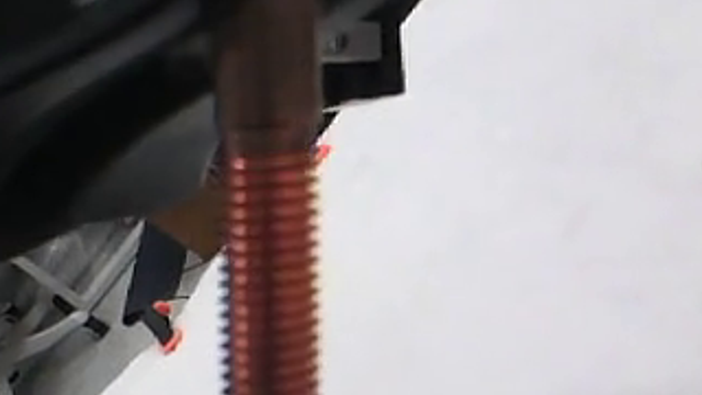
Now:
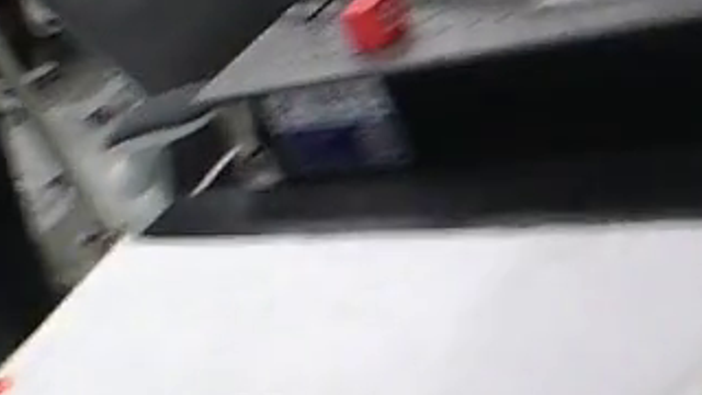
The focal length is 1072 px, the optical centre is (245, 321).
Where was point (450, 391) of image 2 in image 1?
out of view
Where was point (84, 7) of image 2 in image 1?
out of view
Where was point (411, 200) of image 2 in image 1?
out of view
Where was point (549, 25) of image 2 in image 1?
out of view
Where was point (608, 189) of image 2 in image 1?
out of view
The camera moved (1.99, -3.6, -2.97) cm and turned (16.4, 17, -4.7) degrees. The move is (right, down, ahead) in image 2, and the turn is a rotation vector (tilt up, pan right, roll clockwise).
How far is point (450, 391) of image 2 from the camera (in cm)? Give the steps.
Same point in image 1: out of view, so can't triangulate
Estimated depth ≈ 54.5 cm
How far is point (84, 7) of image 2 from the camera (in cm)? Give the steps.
Same point in image 1: out of view, so can't triangulate
Estimated depth ≈ 137.9 cm
